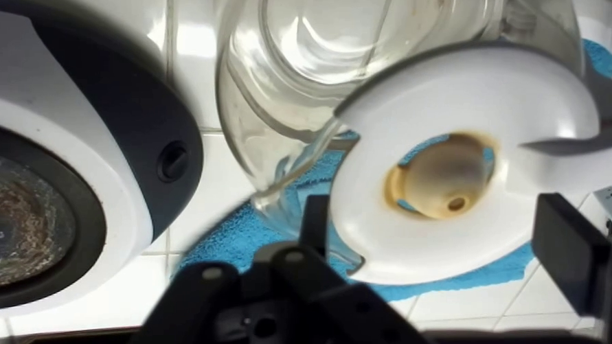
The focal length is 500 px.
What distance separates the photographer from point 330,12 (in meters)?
0.264

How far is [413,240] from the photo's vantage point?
7.21 inches

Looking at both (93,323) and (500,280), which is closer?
(93,323)

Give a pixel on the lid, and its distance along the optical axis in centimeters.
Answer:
(521, 113), 15.3 centimeters

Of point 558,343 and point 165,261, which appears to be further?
point 165,261

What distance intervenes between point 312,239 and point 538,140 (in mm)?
84

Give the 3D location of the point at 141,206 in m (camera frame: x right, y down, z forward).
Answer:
(-0.084, 0.018, 0.269)

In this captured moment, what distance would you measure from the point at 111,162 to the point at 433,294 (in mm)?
329

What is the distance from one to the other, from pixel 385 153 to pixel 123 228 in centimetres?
17.3

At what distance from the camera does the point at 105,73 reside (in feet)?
0.792

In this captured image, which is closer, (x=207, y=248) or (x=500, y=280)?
(x=207, y=248)

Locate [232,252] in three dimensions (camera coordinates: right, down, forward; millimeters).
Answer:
(-52, 57, 366)

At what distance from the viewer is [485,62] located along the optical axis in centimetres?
14.0

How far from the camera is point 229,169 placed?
326mm

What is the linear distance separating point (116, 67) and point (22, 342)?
27.5cm

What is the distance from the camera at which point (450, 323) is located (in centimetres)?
50.9

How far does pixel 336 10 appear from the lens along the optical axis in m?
0.264

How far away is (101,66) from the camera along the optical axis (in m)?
0.240
